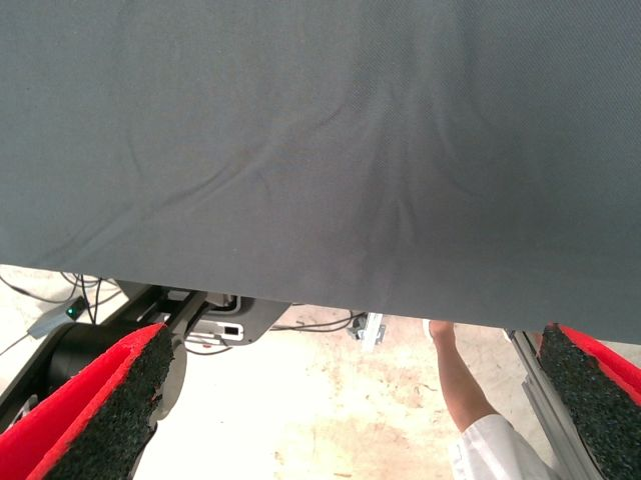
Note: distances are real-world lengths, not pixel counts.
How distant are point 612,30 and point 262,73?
0.555 ft

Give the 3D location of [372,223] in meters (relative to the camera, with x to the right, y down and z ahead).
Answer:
(0.031, -0.015, 0.239)

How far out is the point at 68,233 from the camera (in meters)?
0.250

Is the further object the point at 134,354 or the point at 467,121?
the point at 467,121

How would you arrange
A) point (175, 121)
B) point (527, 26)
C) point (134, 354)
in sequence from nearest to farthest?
point (134, 354), point (527, 26), point (175, 121)

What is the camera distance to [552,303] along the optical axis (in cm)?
26.6

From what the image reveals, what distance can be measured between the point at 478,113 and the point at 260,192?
128 millimetres

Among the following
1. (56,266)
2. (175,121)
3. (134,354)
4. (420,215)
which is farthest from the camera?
(56,266)

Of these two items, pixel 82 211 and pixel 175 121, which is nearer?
pixel 175 121

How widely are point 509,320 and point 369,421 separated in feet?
4.248

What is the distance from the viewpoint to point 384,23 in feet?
0.601

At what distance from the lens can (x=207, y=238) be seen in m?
0.249

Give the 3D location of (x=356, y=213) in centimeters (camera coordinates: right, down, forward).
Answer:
(2.0, -2.1, 23.6)

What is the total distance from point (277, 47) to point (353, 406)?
138.1 centimetres

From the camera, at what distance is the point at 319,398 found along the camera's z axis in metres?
1.373

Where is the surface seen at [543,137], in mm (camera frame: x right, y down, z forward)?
(120, -60, 208)

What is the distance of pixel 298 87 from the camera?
0.655 ft

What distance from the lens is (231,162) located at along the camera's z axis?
0.728 ft

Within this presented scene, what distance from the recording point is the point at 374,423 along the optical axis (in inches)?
56.18

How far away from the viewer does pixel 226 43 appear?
7.47 inches

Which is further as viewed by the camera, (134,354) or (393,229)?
(393,229)

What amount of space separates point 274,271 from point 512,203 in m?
0.154

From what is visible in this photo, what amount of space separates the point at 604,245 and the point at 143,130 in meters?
0.286
